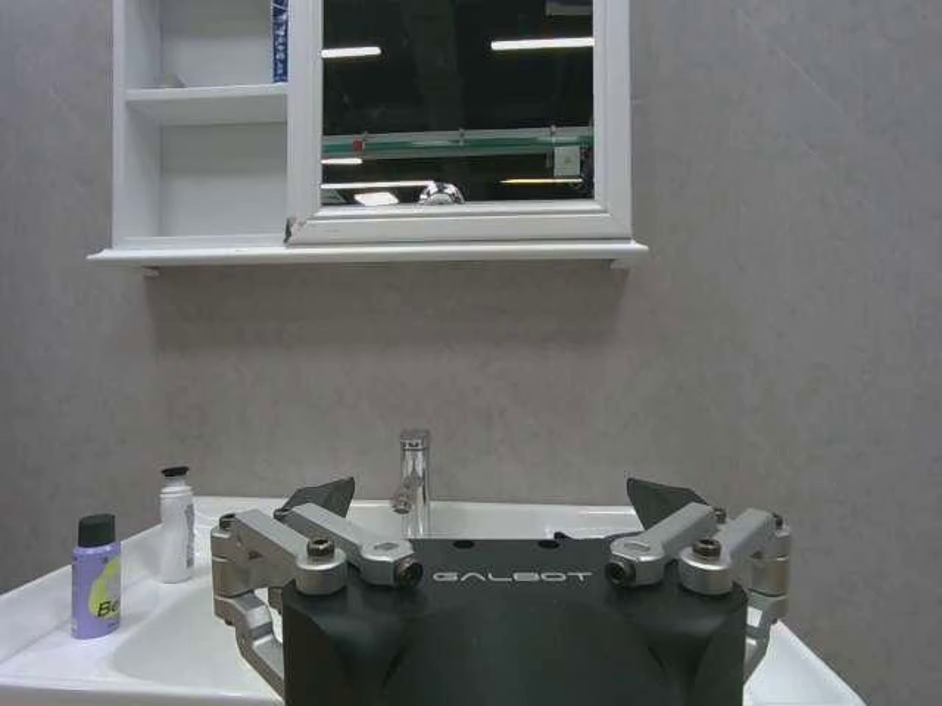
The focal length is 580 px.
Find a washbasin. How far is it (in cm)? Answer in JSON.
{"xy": [171, 653], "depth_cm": 62.5}
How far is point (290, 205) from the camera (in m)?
0.813
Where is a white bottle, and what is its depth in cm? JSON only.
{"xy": [178, 493], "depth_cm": 75.4}
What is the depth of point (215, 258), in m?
0.819
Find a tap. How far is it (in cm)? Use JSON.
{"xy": [409, 500], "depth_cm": 73.0}
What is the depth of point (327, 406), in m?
0.924
